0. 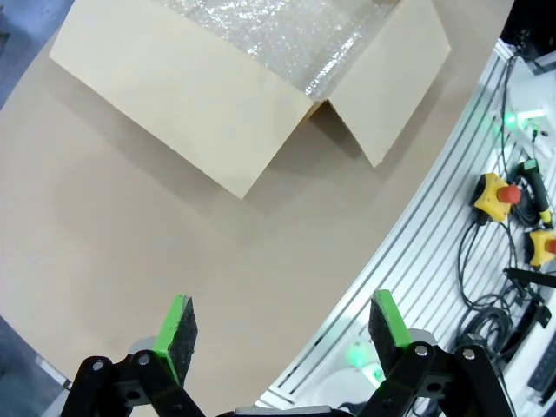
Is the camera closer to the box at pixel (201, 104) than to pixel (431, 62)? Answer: Yes
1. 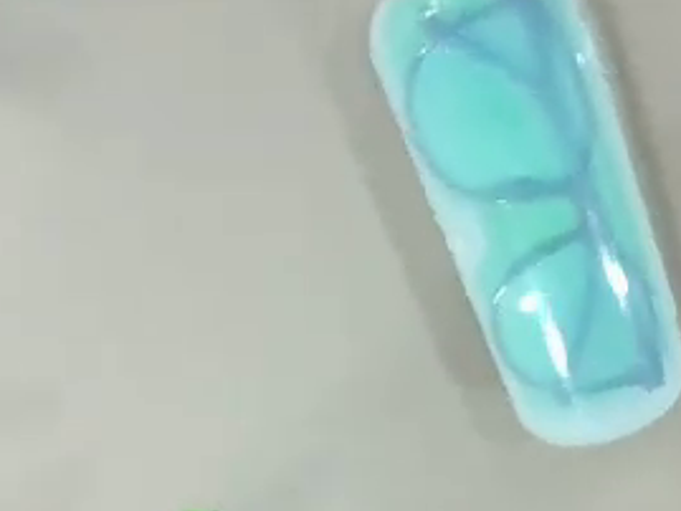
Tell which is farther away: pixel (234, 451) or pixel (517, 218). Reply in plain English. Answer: It would be pixel (234, 451).
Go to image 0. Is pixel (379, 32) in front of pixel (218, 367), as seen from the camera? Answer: Yes
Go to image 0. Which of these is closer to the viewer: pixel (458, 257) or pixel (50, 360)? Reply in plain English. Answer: Pixel (50, 360) is closest.
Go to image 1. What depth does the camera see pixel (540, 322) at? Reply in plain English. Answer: I'd say 27.7cm.
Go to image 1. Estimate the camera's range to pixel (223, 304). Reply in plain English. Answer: About 31.1cm from the camera.
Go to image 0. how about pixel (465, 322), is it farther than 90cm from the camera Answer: No
